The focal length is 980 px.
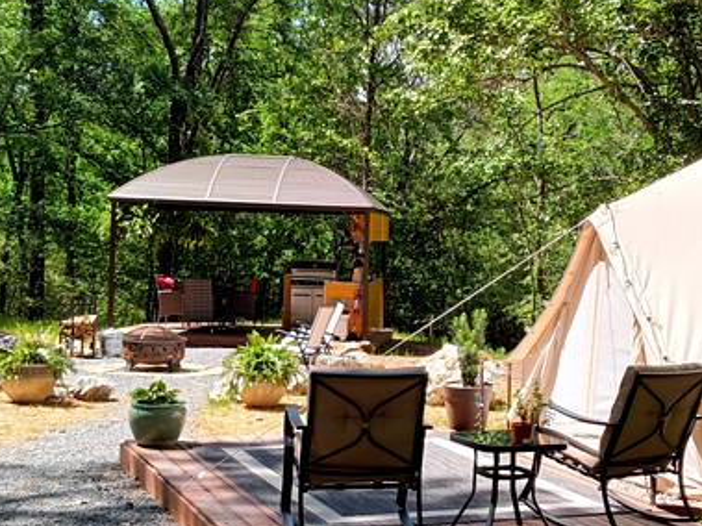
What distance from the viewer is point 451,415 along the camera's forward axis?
778cm

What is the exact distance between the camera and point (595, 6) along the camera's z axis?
12471mm

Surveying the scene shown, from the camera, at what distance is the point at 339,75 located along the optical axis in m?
19.7

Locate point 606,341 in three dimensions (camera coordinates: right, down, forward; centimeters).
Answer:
(204, 63, 772)

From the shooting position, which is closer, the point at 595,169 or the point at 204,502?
the point at 204,502

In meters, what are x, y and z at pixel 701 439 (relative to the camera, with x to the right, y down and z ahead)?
(2.23, 1.13, 6.10)

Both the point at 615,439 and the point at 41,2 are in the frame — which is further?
the point at 41,2

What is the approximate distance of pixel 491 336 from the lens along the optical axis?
19.7m

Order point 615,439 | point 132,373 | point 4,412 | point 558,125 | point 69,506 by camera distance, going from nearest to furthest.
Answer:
point 615,439
point 69,506
point 4,412
point 132,373
point 558,125

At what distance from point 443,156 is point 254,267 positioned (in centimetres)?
504

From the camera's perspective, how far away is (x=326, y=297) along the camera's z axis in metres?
15.0

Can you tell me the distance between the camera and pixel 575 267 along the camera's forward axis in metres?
7.62

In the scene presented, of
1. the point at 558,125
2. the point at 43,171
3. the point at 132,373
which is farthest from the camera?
the point at 43,171

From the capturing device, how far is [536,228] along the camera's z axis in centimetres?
1608

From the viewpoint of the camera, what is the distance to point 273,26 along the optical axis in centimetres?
2290

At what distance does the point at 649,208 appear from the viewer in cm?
729

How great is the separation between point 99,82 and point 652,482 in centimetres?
1727

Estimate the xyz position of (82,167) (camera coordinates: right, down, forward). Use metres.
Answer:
(-6.75, -2.41, 25.43)

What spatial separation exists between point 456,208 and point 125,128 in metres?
7.25

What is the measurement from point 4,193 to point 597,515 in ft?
66.0

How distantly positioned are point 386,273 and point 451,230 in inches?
61.6

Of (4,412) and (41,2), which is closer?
(4,412)

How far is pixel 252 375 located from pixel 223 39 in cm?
1544
